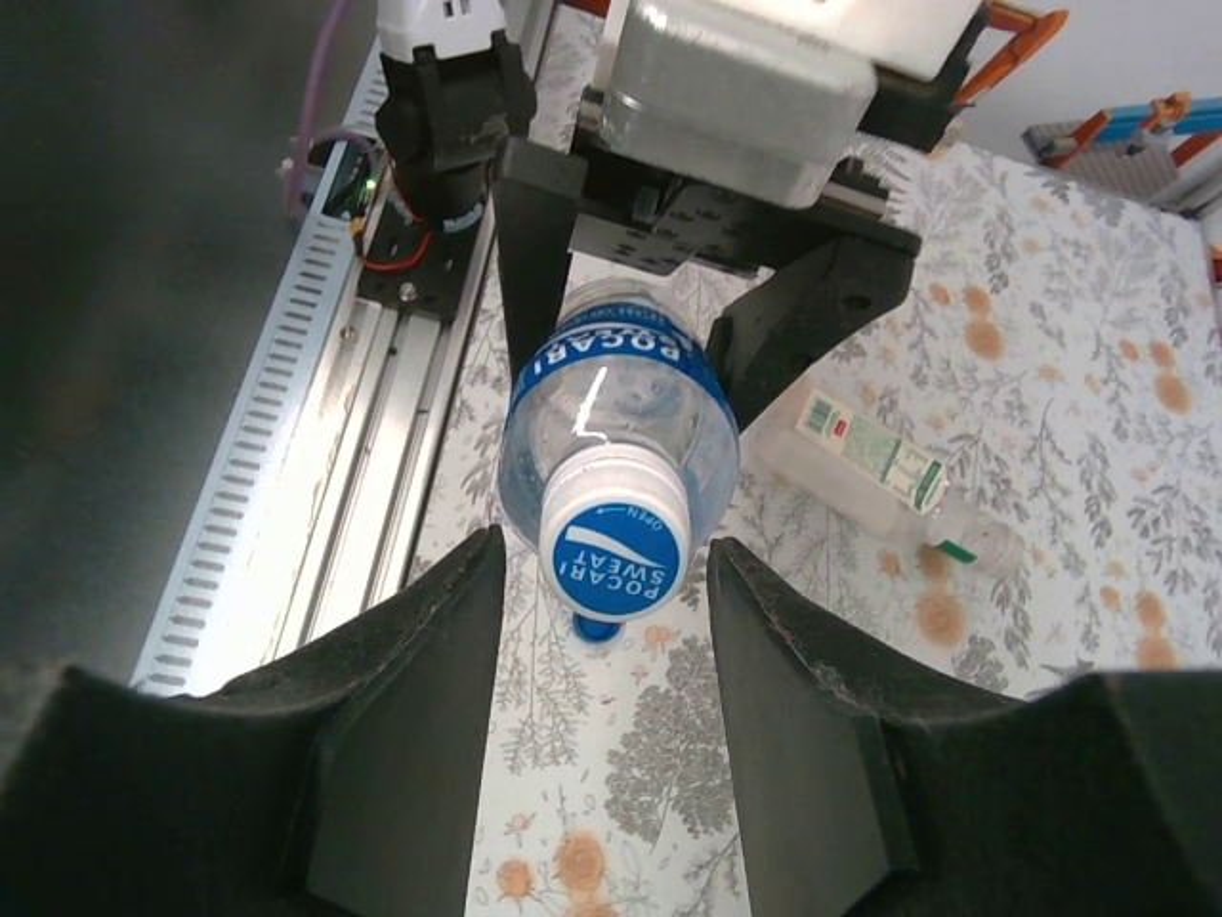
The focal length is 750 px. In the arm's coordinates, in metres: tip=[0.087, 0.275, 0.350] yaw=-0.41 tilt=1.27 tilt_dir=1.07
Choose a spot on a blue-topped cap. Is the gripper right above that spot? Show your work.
Blue-topped cap: at (615, 547)
Going straight down, the gripper lands at: (605, 552)
Offset right in the image ~ 0.000 m
Offset up in the image ~ 0.000 m
Image right, in the arm's axes = (cos(yaw), sin(yaw)) = (cos(-0.41), sin(-0.41)) = (0.917, -0.399)
Image up, in the arm's axes = (-sin(yaw), cos(yaw)) = (0.399, 0.917)
Move = offset right * image right + offset up * image up = 0.000 * (0.917, -0.399) + 0.000 * (0.399, 0.917) = (0.000, 0.000) m
New position = tip + move = (0.087, 0.275) + (0.000, 0.000) = (0.087, 0.275) m
Length of the move = sqrt(0.000**2 + 0.000**2) = 0.000 m
Lined up (within 0.02 m)? 0.000 < 0.02, so yes
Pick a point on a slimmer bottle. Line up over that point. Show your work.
Slimmer bottle: at (869, 451)
Going straight down, the gripper lands at: (605, 552)
Offset right in the image ~ 0.257 m
Offset up in the image ~ 0.160 m
Image right, in the arm's axes = (cos(yaw), sin(yaw)) = (cos(-0.41), sin(-0.41)) = (0.917, -0.399)
Image up, in the arm's axes = (-sin(yaw), cos(yaw)) = (0.399, 0.917)
Move = offset right * image right + offset up * image up = 0.257 * (0.917, -0.399) + 0.160 * (0.399, 0.917) = (0.300, 0.044) m
New position = tip + move = (0.087, 0.275) + (0.300, 0.044) = (0.387, 0.319) m
Length of the move = sqrt(0.300**2 + 0.044**2) = 0.303 m
Lined up before moving (within 0.02 m)? 0.303 >= 0.02, so no
